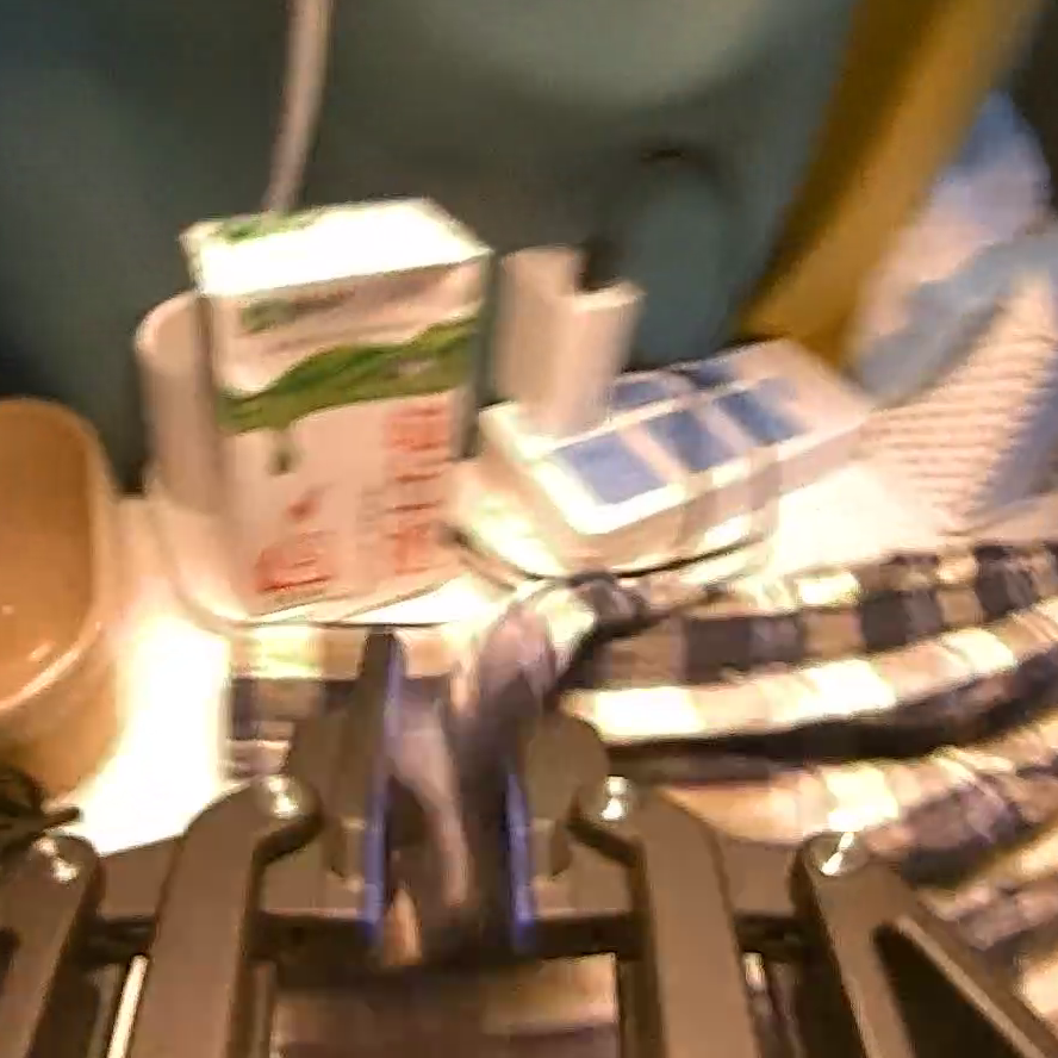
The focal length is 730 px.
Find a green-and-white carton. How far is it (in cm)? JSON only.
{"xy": [344, 317], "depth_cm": 15.5}
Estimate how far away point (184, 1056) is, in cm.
4.1
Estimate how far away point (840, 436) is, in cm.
28.9
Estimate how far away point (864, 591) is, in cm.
23.5
